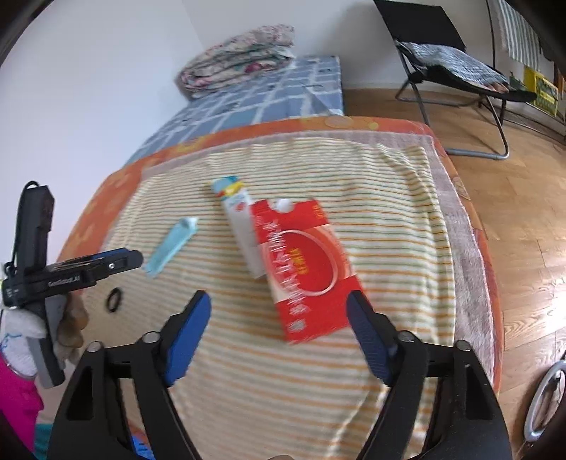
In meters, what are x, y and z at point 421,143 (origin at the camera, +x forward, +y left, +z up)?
(0.283, -0.240, 0.155)

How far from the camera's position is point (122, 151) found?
818 millimetres

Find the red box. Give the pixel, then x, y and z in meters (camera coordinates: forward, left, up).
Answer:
[304, 269], at (0.189, -0.023, -0.030)

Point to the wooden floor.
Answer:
[524, 219]

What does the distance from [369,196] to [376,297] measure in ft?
0.41

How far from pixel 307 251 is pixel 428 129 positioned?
0.40 m

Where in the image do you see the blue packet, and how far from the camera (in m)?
(170, 248), 0.279 m

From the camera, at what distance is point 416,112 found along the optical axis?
3.024 feet

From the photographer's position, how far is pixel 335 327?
160 mm

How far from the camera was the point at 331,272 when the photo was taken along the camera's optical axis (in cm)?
18.4

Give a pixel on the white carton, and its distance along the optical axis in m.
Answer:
(241, 226), 0.260 m

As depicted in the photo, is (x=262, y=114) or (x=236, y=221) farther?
(x=262, y=114)

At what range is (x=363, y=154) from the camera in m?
0.29

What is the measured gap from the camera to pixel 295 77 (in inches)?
31.96

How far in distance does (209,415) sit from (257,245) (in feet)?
0.62

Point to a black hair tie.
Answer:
(114,300)

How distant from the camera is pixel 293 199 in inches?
10.94

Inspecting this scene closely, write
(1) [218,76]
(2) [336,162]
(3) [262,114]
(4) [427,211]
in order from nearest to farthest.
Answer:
(4) [427,211] < (2) [336,162] < (3) [262,114] < (1) [218,76]

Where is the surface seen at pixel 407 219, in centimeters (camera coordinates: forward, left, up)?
(21.7, -14.8, 1.9)

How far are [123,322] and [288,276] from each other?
9.90 inches

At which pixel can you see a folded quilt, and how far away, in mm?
(237,60), 946 mm

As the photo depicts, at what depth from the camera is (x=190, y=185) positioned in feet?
1.21

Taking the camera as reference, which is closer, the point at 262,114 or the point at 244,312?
the point at 244,312
